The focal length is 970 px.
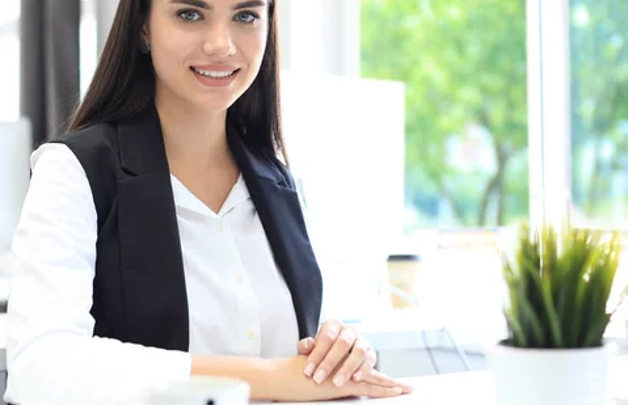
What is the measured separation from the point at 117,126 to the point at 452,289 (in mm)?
1741

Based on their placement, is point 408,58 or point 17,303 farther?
point 408,58

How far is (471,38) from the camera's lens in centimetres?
1158

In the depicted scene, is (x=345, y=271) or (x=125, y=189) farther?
(x=345, y=271)

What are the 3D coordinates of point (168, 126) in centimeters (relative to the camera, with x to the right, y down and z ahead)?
(-26, -14, 175)

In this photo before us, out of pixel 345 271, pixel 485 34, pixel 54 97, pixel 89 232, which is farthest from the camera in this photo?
pixel 485 34

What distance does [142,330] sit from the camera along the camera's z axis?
5.09 ft

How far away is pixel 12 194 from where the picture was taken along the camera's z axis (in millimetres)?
2632

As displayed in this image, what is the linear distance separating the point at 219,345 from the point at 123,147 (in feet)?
1.20

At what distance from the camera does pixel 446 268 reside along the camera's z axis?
3190 mm

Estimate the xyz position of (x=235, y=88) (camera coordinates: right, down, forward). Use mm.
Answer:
(-135, -196, 1668)

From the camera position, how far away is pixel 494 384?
85 centimetres

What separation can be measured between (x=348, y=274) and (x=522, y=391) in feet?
4.64

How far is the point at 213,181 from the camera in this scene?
1.75 m

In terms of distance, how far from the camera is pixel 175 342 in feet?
5.11

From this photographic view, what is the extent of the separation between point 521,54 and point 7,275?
29.3 feet

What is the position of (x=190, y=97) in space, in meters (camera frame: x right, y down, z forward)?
(-0.21, -0.18, 1.65)

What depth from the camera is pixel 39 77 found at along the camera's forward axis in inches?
173

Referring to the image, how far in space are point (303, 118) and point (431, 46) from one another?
993 cm

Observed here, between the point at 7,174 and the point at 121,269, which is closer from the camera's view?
the point at 121,269

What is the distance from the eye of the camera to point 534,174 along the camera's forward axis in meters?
3.27

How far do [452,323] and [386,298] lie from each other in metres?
0.21

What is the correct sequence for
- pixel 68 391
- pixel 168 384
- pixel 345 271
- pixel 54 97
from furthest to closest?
pixel 54 97, pixel 345 271, pixel 68 391, pixel 168 384
